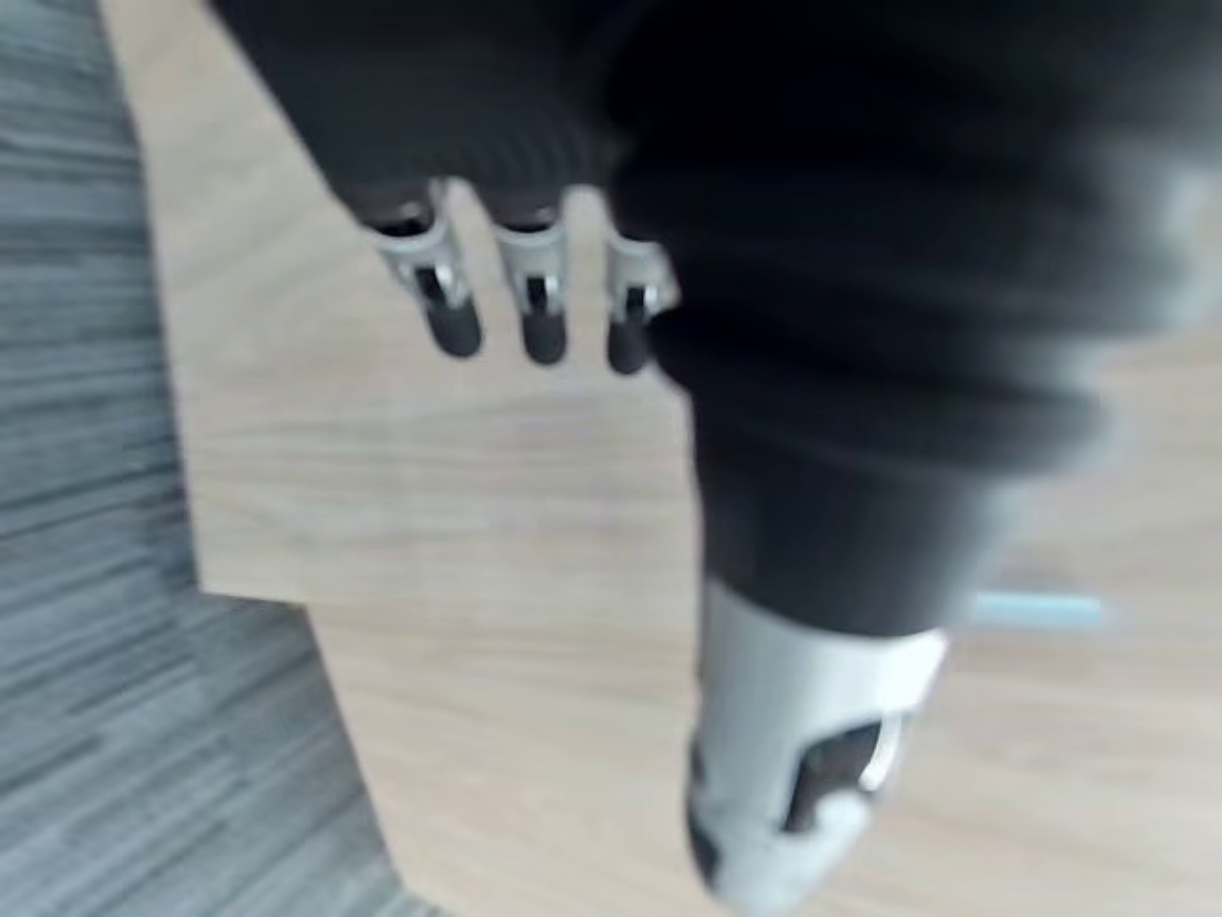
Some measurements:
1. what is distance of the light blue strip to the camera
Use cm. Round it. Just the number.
28
